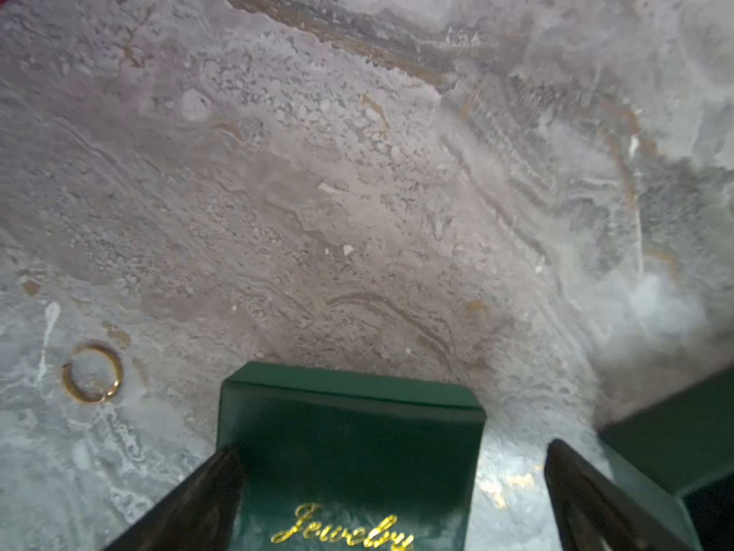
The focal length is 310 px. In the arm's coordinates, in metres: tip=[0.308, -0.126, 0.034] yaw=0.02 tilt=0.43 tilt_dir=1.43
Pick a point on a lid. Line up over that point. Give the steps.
Lid: pixel (350, 443)
Going straight down, the gripper lands at: (392, 456)
Error right in the image ≈ -0.013 m
Error up in the image ≈ 0.005 m
Image right, in the arm's axes = (cos(yaw), sin(yaw)) = (cos(0.02), sin(0.02)) = (1.000, 0.020)
Image up, in the arm's axes = (-sin(yaw), cos(yaw)) = (-0.020, 1.000)
Move = error right × image right + error up × image up = -0.013 × (1.000, 0.020) + 0.005 × (-0.020, 1.000) = (-0.013, 0.005) m
New position = tip + move = (0.308, -0.126) + (-0.013, 0.005) = (0.295, -0.121) m
Distance to move = √((-0.013)² + 0.005²) = 0.014 m
Lined up already (within 0.02 m)? 0.014 < 0.02, so yes
